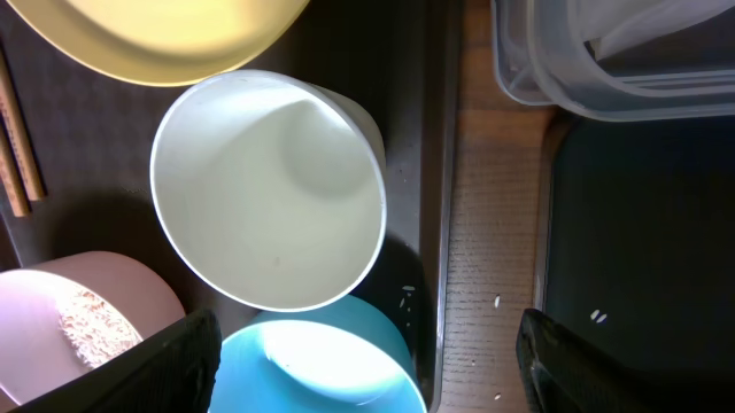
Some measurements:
**Question:** How far away along the pointing direction is the black tray seen at (371, 47) from the gripper fingertips? Roughly is fine.
**Answer:** 0.12 m

**Question:** Is the white cup seen at (269, 155) beyond where the jaws end up after a 0.17 m advance along their pointing direction? True or false?
**Answer:** False

**Question:** How far left/right must the TCP travel to sit in line with the white cup seen at (269, 155)? Roughly is fine.
**Answer:** 0.05 m left

**Question:** Left or right of the gripper: the light blue bowl seen at (317, 360)?
**Answer:** Left

**Question:** How far forward is the light blue bowl seen at (317, 360), measured from the fingertips along where the gripper points? Roughly is fine.
**Answer:** 0.10 m

